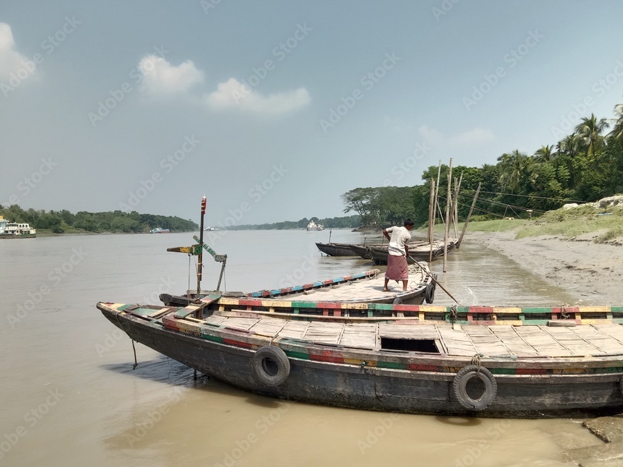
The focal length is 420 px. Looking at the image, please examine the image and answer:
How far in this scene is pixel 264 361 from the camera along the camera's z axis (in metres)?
5.39

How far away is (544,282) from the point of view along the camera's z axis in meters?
14.2

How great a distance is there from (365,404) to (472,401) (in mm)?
1290

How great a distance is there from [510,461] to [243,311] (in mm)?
4117

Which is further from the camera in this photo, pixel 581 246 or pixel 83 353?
pixel 581 246

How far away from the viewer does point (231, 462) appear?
14.7 feet

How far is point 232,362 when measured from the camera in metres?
5.67

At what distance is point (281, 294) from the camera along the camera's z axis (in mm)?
8693

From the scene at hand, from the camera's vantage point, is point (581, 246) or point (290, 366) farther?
point (581, 246)

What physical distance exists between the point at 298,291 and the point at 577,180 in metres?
39.7

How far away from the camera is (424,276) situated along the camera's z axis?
9.95 m

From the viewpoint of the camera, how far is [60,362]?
782 centimetres

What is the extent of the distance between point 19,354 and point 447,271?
15.9 metres

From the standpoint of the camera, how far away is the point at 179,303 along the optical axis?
7.80 metres

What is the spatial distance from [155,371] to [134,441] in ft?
7.59

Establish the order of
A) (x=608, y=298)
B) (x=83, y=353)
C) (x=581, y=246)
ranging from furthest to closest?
(x=581, y=246) → (x=608, y=298) → (x=83, y=353)

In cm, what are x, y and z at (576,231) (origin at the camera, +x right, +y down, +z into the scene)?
(1364, -10, 2172)

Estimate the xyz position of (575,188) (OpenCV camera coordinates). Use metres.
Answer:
(24.60, -4.20, 39.37)

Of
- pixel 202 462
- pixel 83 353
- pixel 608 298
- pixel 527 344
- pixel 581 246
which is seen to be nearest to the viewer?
pixel 202 462

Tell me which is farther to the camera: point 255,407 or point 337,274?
point 337,274

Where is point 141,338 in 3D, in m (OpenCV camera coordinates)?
(-2.59, 1.61, 6.46)

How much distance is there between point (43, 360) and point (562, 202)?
40910 millimetres

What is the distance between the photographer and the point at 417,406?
504 cm
